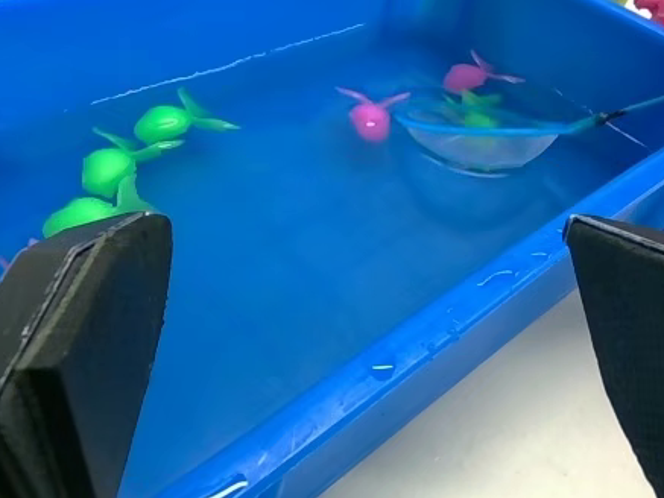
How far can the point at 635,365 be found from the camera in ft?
0.262

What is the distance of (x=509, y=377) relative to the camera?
0.220 meters

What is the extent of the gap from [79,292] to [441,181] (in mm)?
225

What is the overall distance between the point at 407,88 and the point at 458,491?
0.708ft

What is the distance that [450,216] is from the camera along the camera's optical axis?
0.847ft

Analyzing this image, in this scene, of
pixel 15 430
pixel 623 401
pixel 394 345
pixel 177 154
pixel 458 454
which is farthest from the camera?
pixel 177 154

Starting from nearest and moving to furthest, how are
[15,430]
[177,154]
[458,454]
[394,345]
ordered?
[15,430] → [394,345] → [458,454] → [177,154]

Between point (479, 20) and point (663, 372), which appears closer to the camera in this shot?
point (663, 372)

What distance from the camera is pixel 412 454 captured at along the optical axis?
0.641 ft

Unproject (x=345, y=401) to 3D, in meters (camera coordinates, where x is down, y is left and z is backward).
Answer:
(0.031, -0.003, -0.120)

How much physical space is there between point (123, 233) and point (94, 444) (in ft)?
0.090

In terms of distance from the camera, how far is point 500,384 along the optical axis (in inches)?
8.57

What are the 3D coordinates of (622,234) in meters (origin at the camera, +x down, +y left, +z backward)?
(-0.002, -0.042, -0.085)

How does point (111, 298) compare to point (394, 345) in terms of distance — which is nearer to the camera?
point (111, 298)

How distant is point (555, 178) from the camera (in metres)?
0.288

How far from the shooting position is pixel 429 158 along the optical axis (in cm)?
28.5

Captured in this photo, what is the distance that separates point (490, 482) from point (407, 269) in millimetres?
83

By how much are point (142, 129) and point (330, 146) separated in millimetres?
85

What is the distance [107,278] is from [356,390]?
65mm

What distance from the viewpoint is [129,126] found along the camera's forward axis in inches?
10.54

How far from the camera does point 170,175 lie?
0.250 m

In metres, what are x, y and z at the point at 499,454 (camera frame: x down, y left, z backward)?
(0.070, -0.056, -0.200)

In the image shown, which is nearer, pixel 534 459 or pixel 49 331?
pixel 49 331
